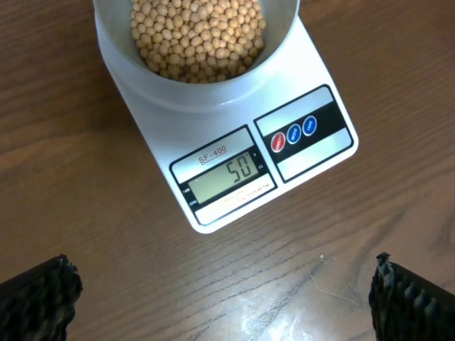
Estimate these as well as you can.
remaining gripper advance to the display near (236, 170)?
about 14.2 centimeters

What's the lateral misalignment of the display near (236, 170) relative to the jaws?
right 0.8 centimeters

